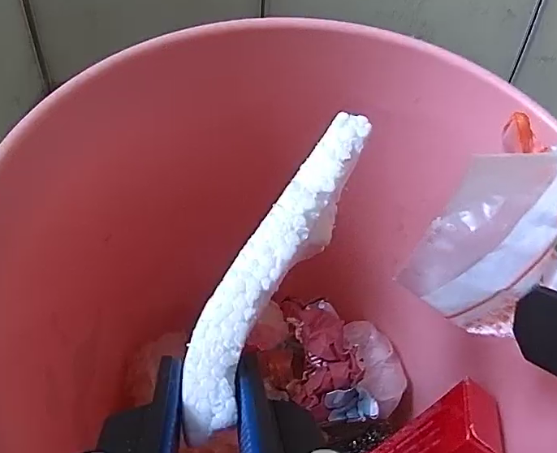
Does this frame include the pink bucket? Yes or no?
yes
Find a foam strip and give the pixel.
<279, 247>
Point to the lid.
no lid visible
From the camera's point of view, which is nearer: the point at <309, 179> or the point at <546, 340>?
the point at <546, 340>
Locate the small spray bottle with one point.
not in the image
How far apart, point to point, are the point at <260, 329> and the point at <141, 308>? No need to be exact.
0.06 m
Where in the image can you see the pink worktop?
not found
